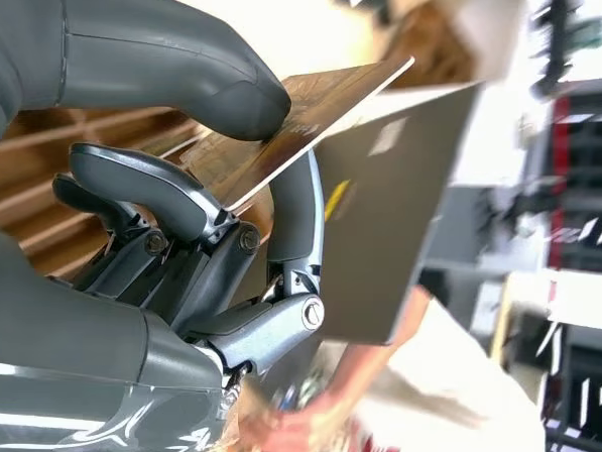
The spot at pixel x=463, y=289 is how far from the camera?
About 113.1 inches
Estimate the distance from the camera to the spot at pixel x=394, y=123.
About 22.0 inches
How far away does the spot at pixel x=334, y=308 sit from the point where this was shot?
About 14.8 inches
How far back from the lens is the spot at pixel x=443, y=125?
About 18.8 inches
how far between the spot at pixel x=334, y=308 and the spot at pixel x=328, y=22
About 19.2 inches
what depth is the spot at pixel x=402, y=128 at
About 21.0 inches
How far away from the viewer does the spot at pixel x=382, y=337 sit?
About 12.6 inches
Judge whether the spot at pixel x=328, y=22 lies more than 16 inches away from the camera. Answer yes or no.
Yes
